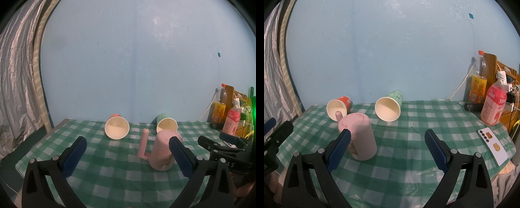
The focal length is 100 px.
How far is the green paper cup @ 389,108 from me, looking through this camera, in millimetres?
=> 376 millimetres
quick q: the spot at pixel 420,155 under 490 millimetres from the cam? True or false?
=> True
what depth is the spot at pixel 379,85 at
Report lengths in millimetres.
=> 419 millimetres
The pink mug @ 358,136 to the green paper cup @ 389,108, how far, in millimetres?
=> 221 millimetres
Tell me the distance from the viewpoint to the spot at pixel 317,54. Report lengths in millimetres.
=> 360 millimetres
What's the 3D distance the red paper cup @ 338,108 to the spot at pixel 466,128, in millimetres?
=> 484 millimetres
